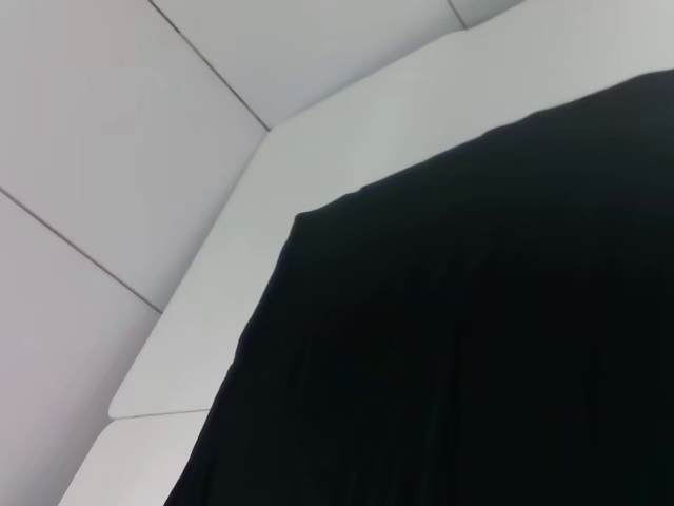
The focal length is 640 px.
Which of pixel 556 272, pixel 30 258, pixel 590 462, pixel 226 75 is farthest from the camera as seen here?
pixel 226 75

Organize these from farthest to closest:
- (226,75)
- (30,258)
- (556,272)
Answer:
(226,75), (30,258), (556,272)

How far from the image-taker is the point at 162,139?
980 mm

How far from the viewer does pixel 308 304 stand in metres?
0.671

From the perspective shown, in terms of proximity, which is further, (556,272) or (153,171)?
(153,171)

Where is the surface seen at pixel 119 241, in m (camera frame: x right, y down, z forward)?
(-0.320, -0.018, 0.916)

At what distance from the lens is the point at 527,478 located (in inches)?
15.01

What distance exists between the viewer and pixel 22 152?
83.2 centimetres

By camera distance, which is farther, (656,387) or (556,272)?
(556,272)

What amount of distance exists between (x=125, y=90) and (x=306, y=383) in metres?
0.583

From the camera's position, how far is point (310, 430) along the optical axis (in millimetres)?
537

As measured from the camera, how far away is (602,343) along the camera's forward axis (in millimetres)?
407

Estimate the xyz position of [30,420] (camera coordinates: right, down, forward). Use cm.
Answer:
(-38.8, 20.5, 79.8)

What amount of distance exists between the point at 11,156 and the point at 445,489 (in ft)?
2.282

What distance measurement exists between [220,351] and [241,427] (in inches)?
5.79

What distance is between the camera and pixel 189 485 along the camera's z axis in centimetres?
59.8

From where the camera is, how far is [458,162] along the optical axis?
0.655 m

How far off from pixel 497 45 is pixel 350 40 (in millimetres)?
272

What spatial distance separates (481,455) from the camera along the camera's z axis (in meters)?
0.412

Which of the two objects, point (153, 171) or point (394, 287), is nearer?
point (394, 287)

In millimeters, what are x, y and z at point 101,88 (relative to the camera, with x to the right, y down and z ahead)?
(-344, -237, 916)

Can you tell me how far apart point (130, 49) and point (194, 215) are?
262 millimetres

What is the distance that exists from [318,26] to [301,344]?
0.544 metres
